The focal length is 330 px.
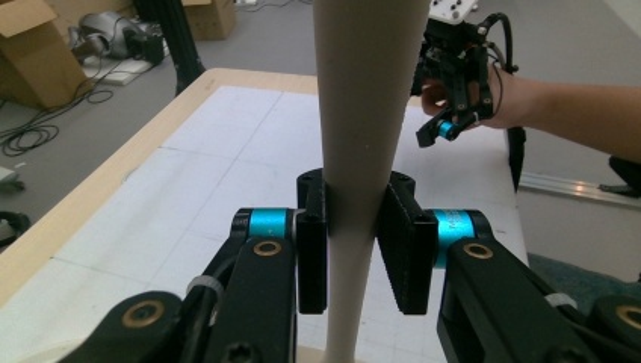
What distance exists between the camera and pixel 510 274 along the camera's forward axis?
0.062 m

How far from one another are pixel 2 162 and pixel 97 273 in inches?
66.16

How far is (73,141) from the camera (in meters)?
1.591

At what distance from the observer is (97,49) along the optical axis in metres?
2.047

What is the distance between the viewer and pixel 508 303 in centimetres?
5.4

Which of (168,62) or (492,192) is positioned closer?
(492,192)

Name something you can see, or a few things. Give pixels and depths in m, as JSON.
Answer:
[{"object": "handle", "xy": [362, 114], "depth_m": 0.069}]

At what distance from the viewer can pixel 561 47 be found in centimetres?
209.8

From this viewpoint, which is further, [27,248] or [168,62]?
[168,62]

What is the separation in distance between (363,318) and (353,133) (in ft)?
0.890

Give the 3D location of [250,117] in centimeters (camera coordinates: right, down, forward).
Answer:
(-11.8, -10.8, 55.1)

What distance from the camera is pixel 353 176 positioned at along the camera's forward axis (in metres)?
0.084

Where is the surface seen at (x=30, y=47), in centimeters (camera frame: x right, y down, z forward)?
(-144.0, -66.6, 162.1)

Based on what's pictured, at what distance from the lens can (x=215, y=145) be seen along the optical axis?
49.8 centimetres

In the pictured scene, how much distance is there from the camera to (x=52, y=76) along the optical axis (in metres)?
1.742

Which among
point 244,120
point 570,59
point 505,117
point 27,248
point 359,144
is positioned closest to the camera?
point 359,144

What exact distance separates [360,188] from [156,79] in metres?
2.278

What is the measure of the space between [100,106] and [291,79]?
1651 mm
